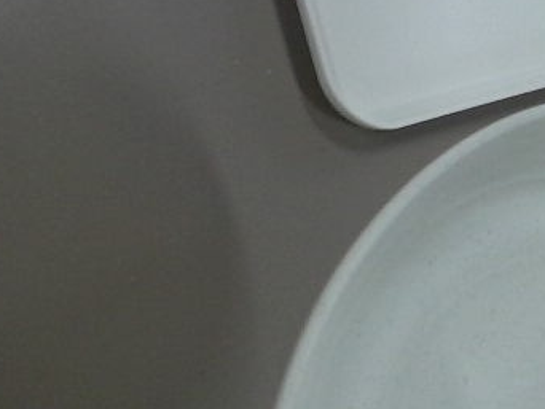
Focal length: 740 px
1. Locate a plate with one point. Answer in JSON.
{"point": [525, 333]}
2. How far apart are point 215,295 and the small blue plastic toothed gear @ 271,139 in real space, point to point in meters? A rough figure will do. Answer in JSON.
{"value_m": null}
